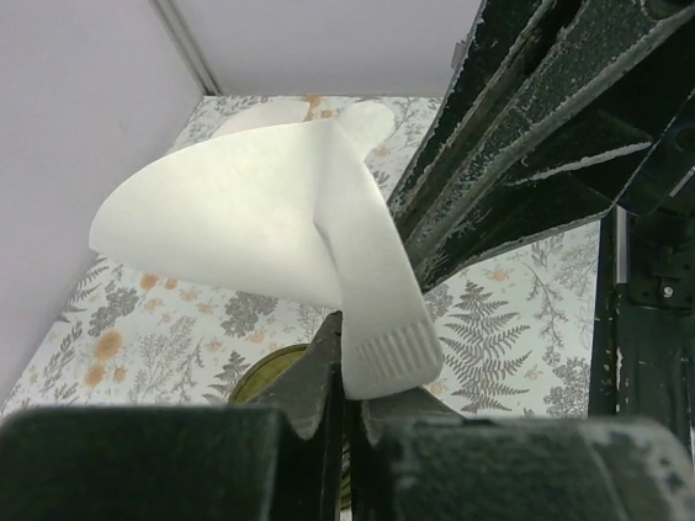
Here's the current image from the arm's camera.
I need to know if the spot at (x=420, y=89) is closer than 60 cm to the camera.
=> No.
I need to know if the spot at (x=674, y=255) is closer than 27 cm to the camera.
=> No.
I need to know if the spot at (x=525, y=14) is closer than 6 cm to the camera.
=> No.
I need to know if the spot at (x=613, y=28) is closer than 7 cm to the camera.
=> No.
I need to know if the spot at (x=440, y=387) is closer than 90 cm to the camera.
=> Yes.
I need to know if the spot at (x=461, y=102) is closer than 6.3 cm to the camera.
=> No.
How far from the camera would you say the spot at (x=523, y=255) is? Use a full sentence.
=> The estimated depth of the spot at (x=523, y=255) from the camera is 57.7 cm.
